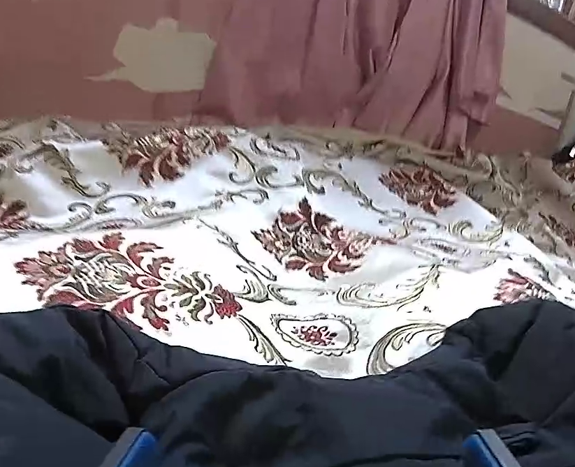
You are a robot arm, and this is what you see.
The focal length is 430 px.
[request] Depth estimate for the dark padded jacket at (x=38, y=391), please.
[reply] Approximately 17.6 centimetres.
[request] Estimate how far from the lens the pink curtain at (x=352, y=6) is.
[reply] Approximately 82.5 centimetres.
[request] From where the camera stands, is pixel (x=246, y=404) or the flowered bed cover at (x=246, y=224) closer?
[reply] Pixel (x=246, y=404).
